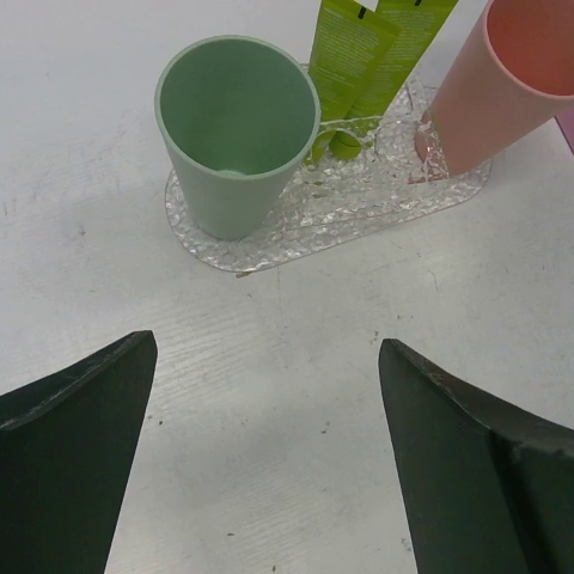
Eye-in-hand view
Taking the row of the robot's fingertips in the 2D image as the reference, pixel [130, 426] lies below it.
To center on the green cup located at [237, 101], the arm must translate left.
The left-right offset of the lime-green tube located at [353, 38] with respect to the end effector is 4.2 cm to the right.
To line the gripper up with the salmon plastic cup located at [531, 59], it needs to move 18.5 cm to the right.
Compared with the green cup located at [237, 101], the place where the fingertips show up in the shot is lower.
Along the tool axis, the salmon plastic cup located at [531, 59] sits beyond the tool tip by 27.1 cm.
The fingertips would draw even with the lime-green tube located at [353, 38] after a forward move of 19.4 cm.
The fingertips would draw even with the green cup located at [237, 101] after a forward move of 20.1 cm.
